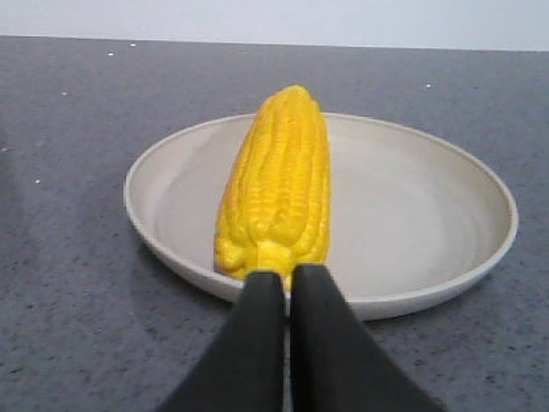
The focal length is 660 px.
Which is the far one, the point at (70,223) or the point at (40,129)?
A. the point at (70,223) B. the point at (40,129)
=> B
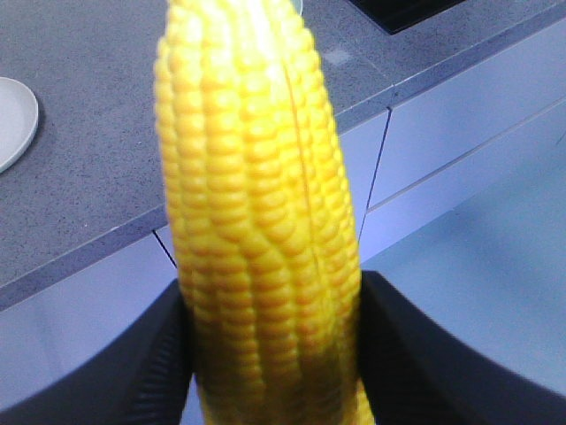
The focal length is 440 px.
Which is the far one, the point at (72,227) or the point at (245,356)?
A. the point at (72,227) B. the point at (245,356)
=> A
